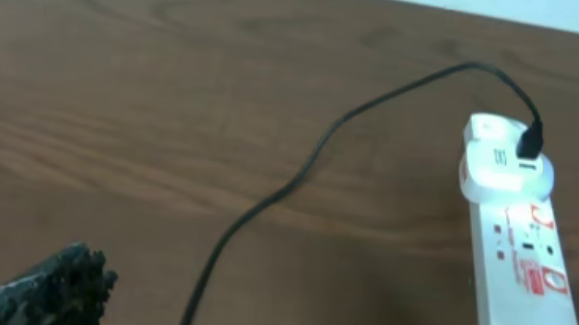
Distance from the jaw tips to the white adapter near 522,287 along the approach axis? 20 centimetres
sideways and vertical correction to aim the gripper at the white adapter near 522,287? right 13 centimetres; down 21 centimetres
